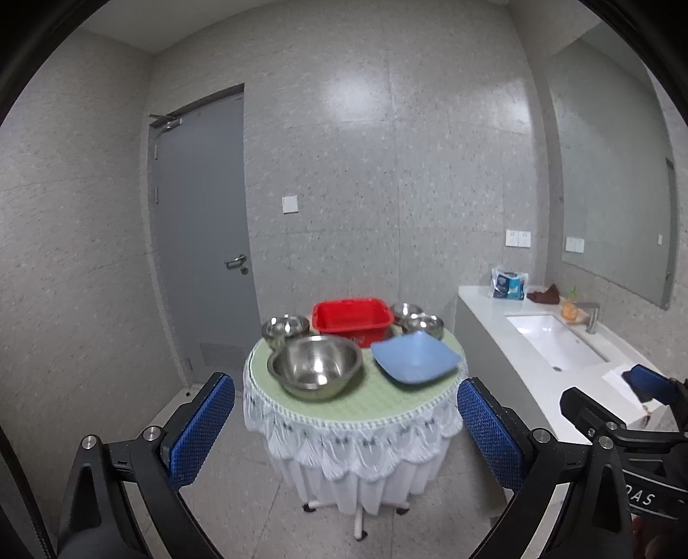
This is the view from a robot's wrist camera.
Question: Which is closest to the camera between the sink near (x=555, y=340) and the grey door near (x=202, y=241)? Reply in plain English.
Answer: Looks like the sink.

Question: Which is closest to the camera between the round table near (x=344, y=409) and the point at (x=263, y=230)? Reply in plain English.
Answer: Looks like the round table near (x=344, y=409).

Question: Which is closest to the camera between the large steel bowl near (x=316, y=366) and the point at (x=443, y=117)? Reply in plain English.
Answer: Looks like the large steel bowl near (x=316, y=366).

